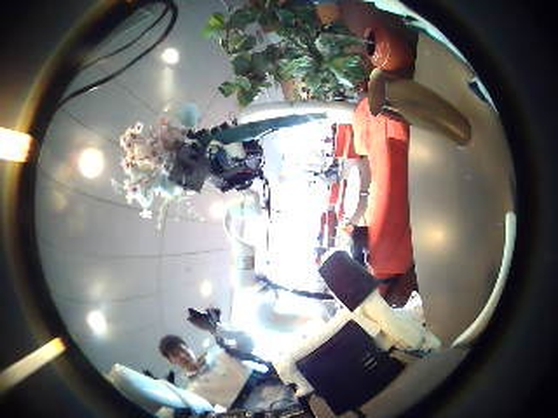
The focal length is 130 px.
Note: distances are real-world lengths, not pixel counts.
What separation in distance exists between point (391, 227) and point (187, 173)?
112.8cm

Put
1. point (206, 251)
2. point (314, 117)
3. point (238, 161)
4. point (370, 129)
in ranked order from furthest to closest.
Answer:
1. point (206, 251)
2. point (370, 129)
3. point (238, 161)
4. point (314, 117)

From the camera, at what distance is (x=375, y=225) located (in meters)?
0.842

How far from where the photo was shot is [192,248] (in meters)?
1.959

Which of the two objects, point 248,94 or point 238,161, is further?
point 248,94

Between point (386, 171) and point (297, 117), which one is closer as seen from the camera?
point (297, 117)

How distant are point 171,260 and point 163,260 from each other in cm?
15.4

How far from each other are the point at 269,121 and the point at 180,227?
214.3 centimetres

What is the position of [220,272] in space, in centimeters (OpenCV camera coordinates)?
(-122.9, 151.5, 266.4)

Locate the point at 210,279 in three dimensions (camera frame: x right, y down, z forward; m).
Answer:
(-1.346, 1.536, 2.349)

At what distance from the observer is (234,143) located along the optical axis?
0.238m

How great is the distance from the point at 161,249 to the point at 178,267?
455mm

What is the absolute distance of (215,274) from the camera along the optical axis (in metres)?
2.506

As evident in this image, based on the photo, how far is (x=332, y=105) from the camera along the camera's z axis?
220.1 cm

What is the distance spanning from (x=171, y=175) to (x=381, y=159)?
47.23 inches

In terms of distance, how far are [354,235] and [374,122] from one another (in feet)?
4.701

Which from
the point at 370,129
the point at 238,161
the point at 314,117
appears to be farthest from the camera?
the point at 370,129

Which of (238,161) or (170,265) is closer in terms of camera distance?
(238,161)

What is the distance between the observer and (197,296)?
6.543 ft

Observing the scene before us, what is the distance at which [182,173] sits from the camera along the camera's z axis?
7.79 inches

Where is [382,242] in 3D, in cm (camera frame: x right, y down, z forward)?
(79.6, 27.4, 77.9)

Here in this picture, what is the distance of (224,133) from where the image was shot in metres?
0.220

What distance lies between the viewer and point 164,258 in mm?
1446
